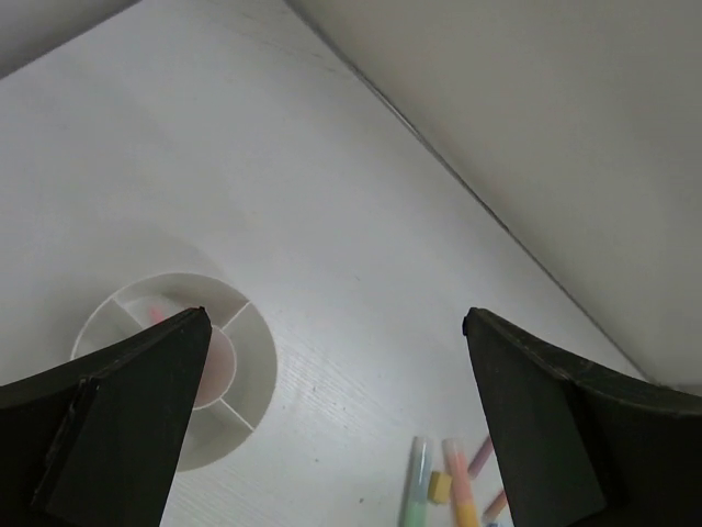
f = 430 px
Operator: How much approach distance remains between the fingertips and the yellow block at 440,483?
Robot: 1.6 inches
Operator: What's the distance between the gripper's fingertips and the round white divided container at 213,422?
Robot: 9.3 inches
